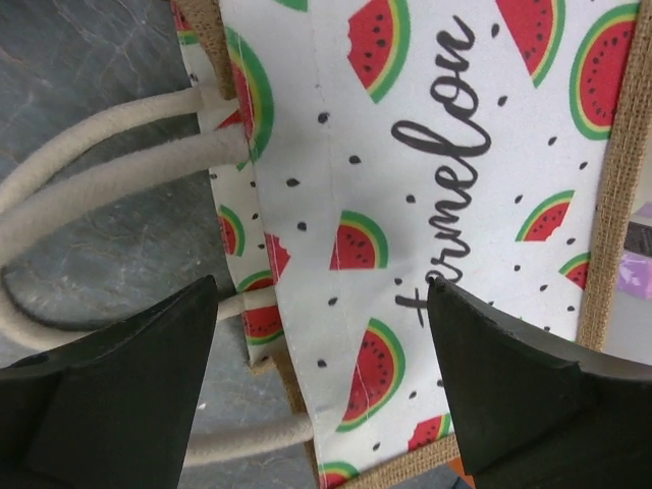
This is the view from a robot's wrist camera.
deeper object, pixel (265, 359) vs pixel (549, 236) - pixel (265, 359)
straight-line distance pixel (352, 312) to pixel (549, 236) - 9.6 centimeters
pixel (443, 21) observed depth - 11.8 centimeters
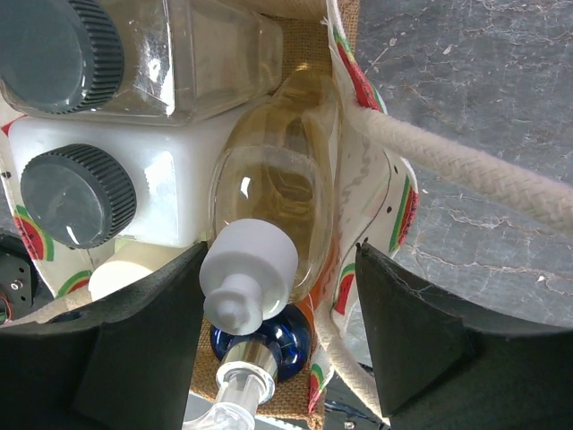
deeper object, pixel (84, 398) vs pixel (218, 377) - pixel (218, 377)
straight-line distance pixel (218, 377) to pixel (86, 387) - 11.2 centimeters
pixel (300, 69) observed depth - 24.9 centimeters
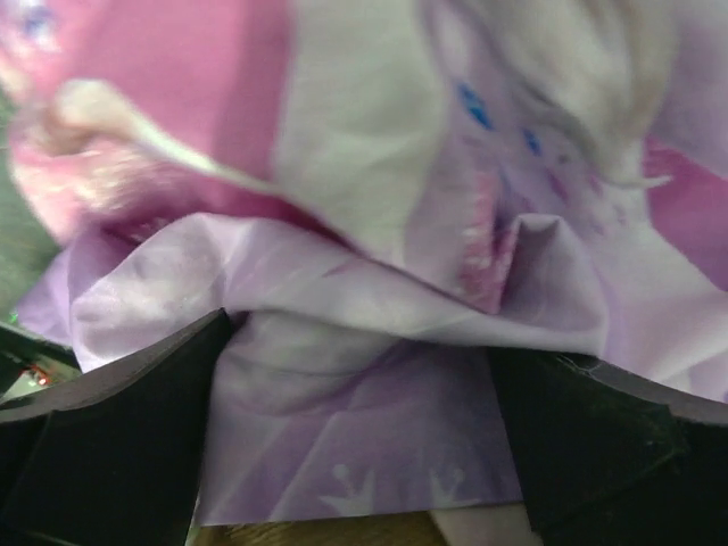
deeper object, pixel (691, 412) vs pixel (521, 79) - pixel (521, 79)
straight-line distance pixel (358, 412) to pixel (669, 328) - 10.1 centimeters
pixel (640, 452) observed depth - 6.8 centimeters
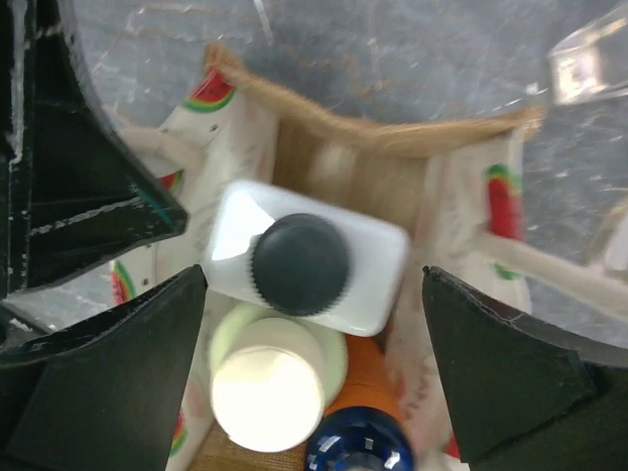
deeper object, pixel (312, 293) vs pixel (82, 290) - pixel (82, 290)
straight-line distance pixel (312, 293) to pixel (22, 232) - 8.8 centimeters
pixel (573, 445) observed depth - 6.5 centimeters
